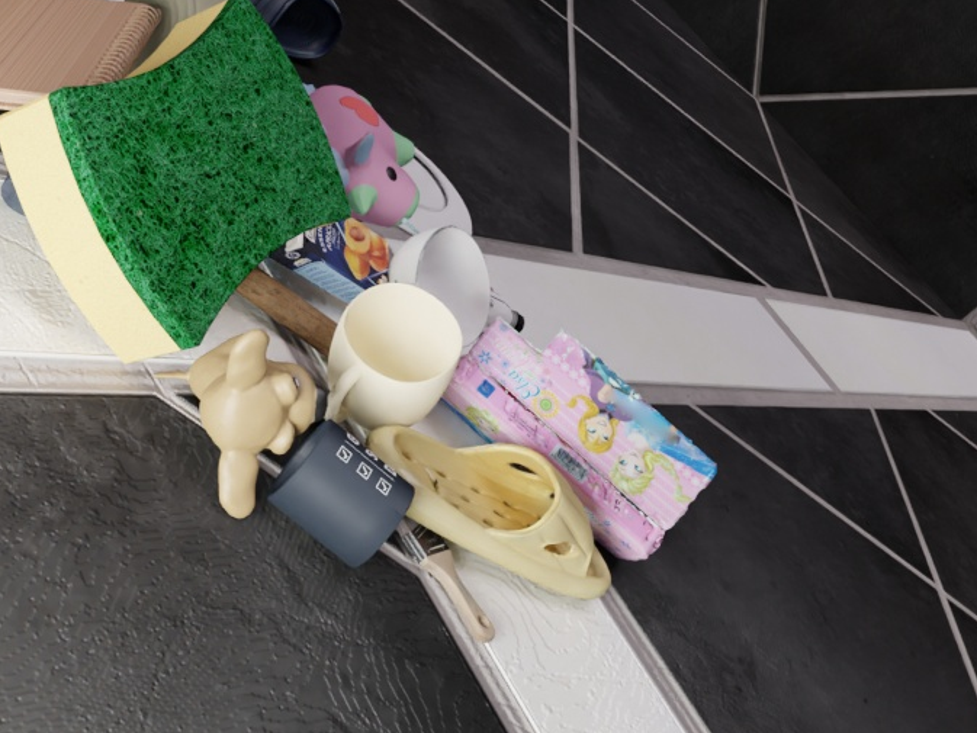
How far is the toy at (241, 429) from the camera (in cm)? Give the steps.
Endpoints: (209, 350), (252, 511)
Real size: about 11.7 cm
Size in pixels = sqrt((252 - 209)^2 + (511 - 350)^2) = 167 px
Focal length: about 1330 px
Depth = focal length * real size / size in pixels = 1330 * 11.7 / 167 = 93.2 cm
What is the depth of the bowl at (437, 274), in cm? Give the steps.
Endpoints: (403, 242), (487, 322)
Real size: about 10.7 cm
Size in pixels = sqrt((487 - 403)^2 + (322 - 242)^2) = 116 px
Depth = focal length * real size / size in pixels = 1330 * 10.7 / 116 = 122.7 cm
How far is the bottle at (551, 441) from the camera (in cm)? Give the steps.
Endpoints: (497, 398), (601, 489)
Real size: about 12.7 cm
Size in pixels = sqrt((601 - 497)^2 + (489 - 398)^2) = 138 px
Depth = focal length * real size / size in pixels = 1330 * 12.7 / 138 = 122.4 cm
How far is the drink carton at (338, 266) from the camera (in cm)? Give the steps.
Endpoints: (271, 257), (391, 257)
Real size: about 10.5 cm
Size in pixels = 391 - 271 = 120 px
Depth = focal length * real size / size in pixels = 1330 * 10.5 / 120 = 116.4 cm
